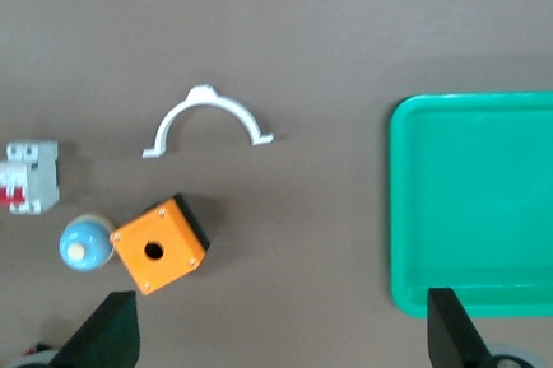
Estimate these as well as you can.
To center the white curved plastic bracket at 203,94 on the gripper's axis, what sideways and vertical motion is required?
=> left: 11 centimeters, up: 4 centimeters
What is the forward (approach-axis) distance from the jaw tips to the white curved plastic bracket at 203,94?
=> 41 centimeters
